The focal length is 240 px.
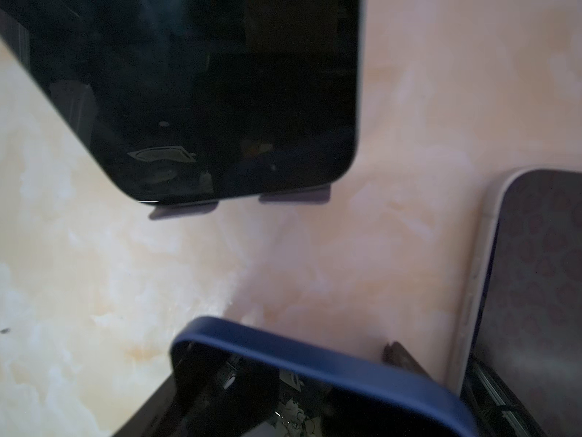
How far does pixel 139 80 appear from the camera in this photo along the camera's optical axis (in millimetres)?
52

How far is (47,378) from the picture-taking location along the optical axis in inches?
4.69

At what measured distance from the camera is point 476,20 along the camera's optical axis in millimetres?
82

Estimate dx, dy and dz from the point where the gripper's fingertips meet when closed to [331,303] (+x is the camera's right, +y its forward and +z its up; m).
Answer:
(0.015, 0.003, 0.019)

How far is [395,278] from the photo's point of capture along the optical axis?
9.3 centimetres

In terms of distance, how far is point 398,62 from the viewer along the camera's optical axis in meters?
0.086

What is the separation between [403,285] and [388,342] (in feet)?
0.073

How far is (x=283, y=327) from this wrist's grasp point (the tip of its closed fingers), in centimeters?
1.2

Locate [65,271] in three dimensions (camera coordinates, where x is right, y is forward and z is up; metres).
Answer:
(-0.102, 0.113, -0.023)

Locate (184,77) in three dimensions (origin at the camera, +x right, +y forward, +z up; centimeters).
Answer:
(-2.2, 5.2, 2.8)

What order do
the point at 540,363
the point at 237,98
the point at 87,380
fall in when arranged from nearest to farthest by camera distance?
1. the point at 237,98
2. the point at 540,363
3. the point at 87,380

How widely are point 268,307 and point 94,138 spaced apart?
0.077 meters

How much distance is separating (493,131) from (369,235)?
2.14 inches

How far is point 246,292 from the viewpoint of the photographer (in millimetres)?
102

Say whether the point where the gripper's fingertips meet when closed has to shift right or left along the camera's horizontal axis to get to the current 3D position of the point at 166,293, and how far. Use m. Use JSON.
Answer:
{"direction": "left", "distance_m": 0.054}

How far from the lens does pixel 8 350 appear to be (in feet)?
0.397

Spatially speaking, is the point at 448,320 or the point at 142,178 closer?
the point at 142,178

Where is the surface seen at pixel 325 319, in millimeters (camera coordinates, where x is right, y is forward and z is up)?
(14, 98, -38)

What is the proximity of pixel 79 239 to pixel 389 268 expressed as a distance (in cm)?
13.3

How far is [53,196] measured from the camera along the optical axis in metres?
0.110

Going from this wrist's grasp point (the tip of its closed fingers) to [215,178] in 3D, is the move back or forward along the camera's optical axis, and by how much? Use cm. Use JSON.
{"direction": "back", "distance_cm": 2.6}

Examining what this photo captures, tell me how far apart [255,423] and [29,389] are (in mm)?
128

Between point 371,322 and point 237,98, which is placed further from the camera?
point 371,322

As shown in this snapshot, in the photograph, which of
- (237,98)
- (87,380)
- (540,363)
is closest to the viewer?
(237,98)

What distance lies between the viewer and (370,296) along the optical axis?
3.73 inches

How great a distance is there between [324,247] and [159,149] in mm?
63

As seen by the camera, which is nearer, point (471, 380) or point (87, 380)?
point (471, 380)
